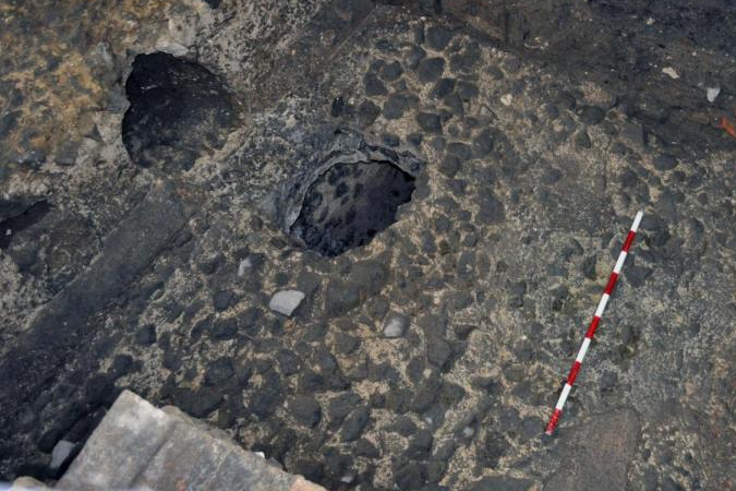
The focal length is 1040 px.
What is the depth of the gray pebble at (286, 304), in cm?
340.0
